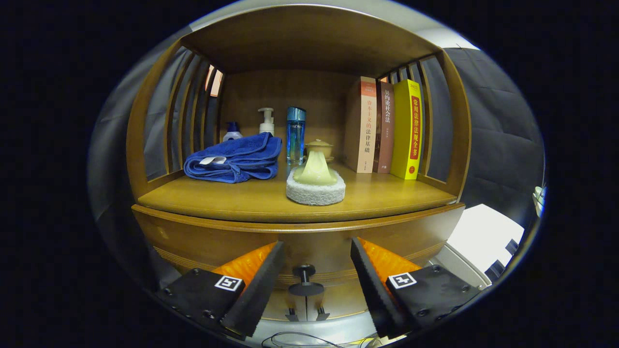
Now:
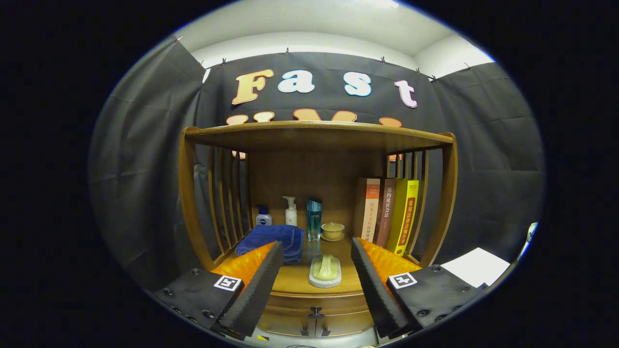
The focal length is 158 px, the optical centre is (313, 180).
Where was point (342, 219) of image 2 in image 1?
[330, 139]
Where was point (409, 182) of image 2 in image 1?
[409, 82]
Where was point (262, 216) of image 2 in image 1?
[231, 133]
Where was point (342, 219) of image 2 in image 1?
[330, 138]
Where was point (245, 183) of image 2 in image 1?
[217, 99]
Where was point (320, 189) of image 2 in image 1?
[304, 103]
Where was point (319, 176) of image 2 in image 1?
[303, 90]
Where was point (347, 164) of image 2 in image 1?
[336, 80]
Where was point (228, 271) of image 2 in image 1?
on the gripper
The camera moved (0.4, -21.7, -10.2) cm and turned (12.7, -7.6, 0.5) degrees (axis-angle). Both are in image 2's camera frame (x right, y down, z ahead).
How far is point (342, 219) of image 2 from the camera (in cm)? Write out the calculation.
Match in image 1: (330, 138)
Lens distortion: too large to triangulate
Depth by eye ≈ 61.2 cm
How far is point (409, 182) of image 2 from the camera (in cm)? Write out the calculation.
Match in image 1: (409, 82)
Lens distortion: too large to triangulate
Depth by eye ≈ 36.7 cm
